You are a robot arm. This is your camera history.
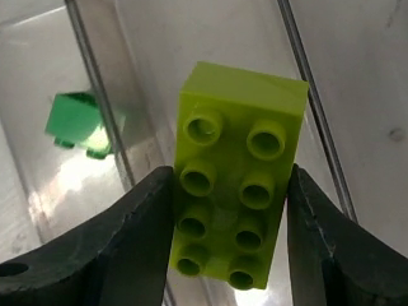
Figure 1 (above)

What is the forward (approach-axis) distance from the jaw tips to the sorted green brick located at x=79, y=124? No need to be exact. 2 in.
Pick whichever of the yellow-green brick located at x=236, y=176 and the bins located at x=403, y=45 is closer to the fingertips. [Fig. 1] The yellow-green brick.
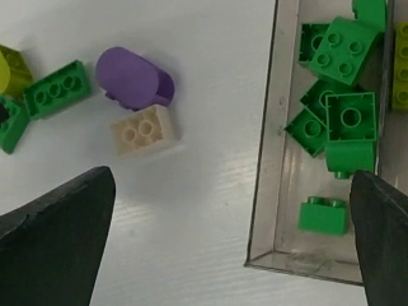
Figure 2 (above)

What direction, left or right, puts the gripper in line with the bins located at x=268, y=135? Right.
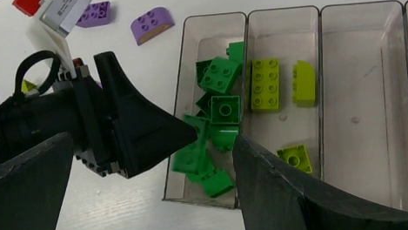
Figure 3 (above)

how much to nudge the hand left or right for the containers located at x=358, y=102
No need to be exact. Right 9 in.
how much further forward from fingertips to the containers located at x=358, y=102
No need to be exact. 7 in.
